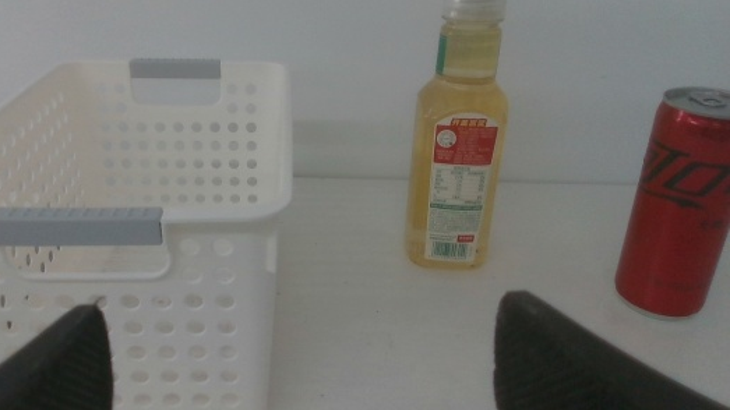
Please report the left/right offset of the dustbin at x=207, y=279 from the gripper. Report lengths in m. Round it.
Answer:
Best guess: 0.04 m to the left.
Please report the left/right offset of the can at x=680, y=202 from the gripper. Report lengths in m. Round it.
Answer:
Best guess: 0.24 m to the right.
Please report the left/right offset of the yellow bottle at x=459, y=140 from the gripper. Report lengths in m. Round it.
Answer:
Best guess: 0.12 m to the right.
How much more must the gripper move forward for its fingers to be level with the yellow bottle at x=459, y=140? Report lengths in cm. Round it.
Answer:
Approximately 32 cm.
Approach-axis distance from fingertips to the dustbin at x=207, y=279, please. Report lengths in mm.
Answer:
The dustbin at x=207, y=279 is 148 mm ahead.
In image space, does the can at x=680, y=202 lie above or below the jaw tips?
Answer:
In the image, the can at x=680, y=202 is above the jaw tips.
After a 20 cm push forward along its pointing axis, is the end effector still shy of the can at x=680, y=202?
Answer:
Yes
